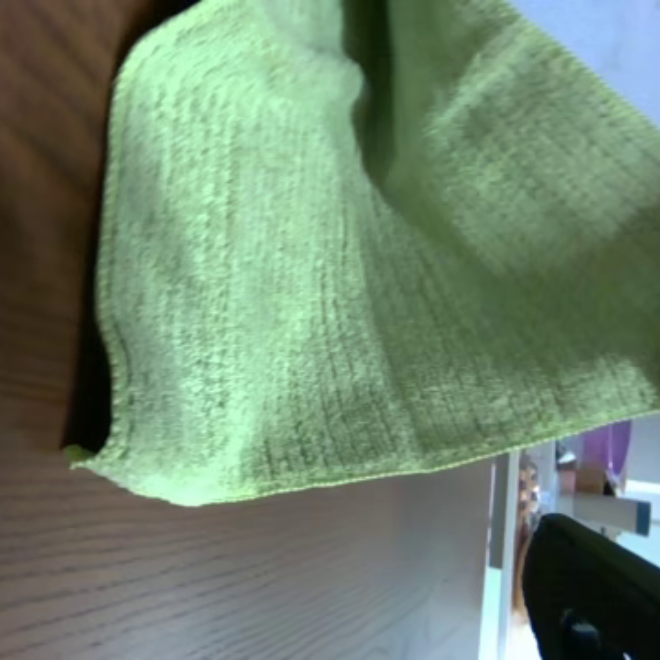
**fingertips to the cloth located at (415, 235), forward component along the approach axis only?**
18.1 centimeters

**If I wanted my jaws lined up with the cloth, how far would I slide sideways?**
right 7.4 centimeters

